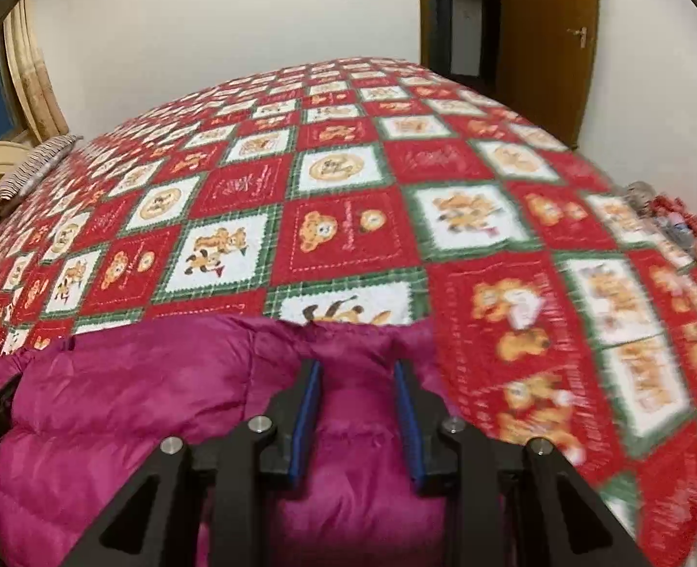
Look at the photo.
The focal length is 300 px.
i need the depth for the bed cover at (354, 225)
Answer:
About 21.7 cm.
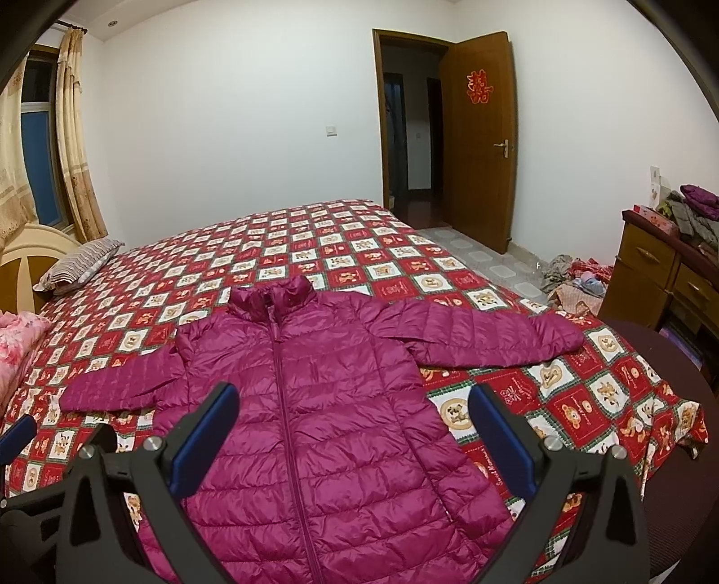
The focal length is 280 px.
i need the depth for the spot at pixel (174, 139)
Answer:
About 155.0 cm.
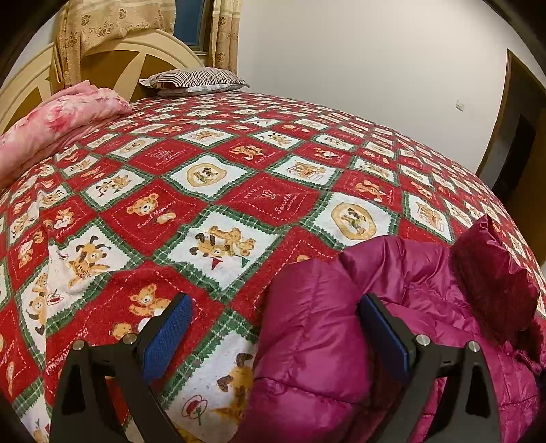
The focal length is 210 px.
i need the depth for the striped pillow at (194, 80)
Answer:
About 80.6 cm.
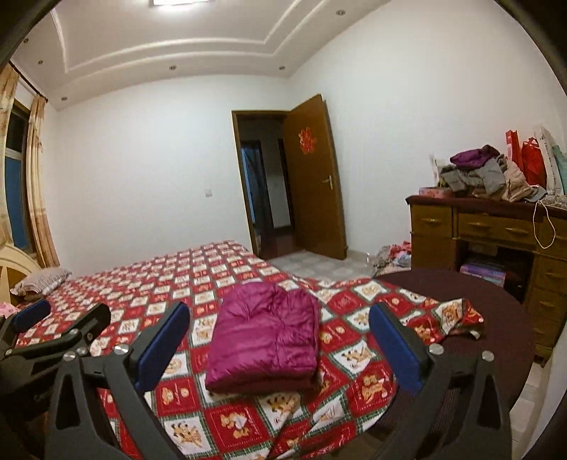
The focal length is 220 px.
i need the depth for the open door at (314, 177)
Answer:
About 264.7 cm.
